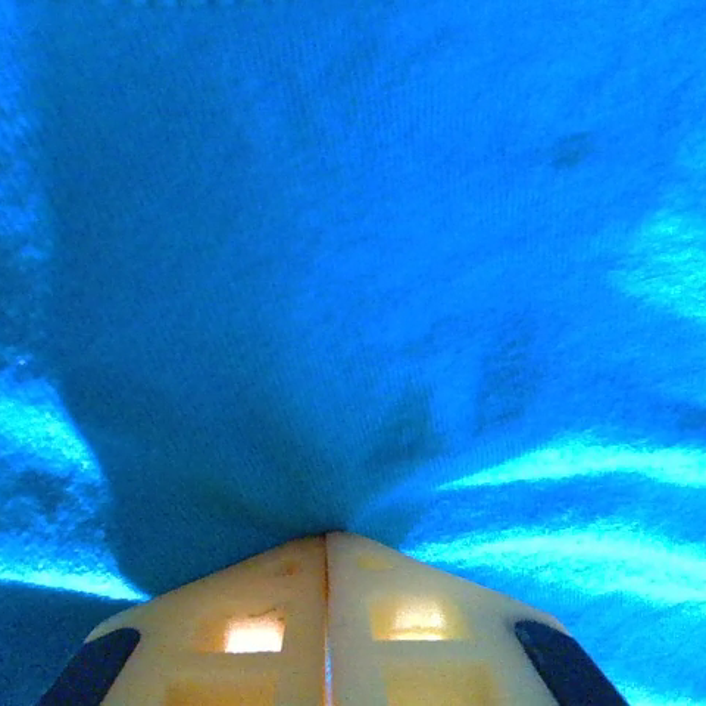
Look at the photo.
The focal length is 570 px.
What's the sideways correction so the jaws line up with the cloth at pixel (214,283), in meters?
For the cloth at pixel (214,283): 0.013 m to the left.
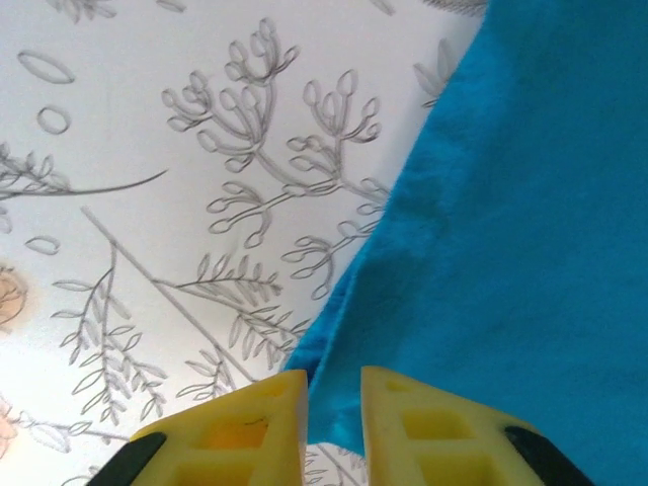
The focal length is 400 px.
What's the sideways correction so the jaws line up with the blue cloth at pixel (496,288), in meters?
For the blue cloth at pixel (496,288): 0.048 m to the right.
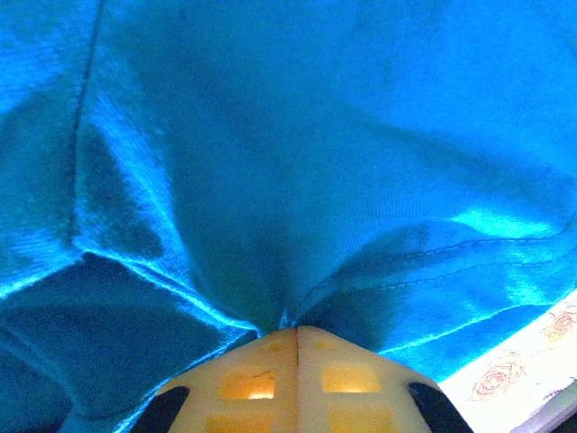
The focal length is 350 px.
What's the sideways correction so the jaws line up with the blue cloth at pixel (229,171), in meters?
For the blue cloth at pixel (229,171): 0.015 m to the left.
